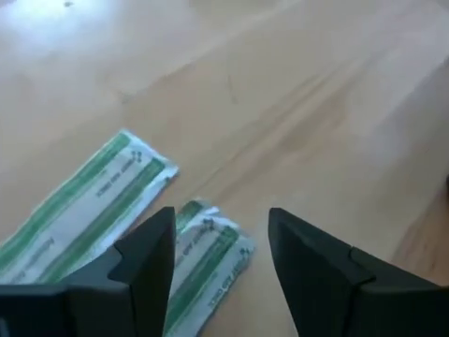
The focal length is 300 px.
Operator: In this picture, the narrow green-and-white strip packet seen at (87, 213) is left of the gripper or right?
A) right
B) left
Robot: B) left
